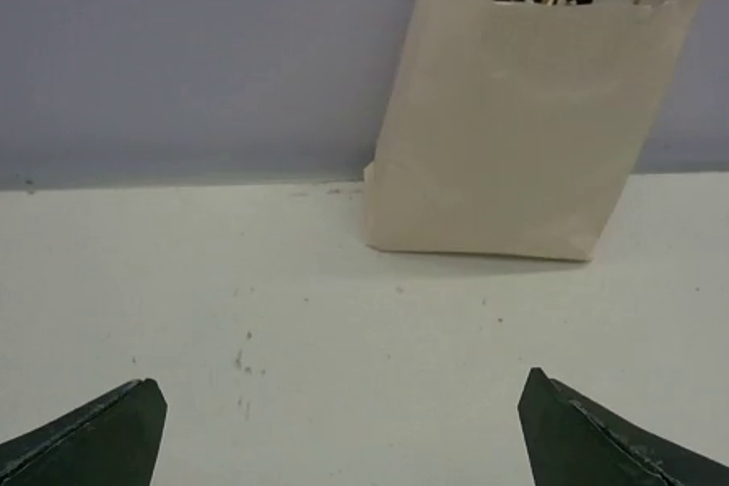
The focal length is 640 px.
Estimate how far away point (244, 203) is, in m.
0.70
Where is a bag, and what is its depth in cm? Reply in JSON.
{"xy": [526, 101], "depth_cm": 51.4}
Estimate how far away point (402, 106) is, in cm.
55.7
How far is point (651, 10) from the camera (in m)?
0.47
